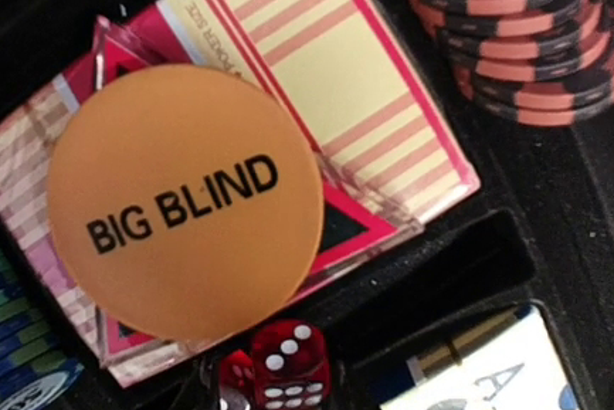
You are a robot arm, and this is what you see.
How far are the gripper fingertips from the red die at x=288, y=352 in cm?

0.8 centimeters

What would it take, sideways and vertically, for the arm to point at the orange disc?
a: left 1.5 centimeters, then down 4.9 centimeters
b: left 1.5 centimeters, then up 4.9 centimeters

b

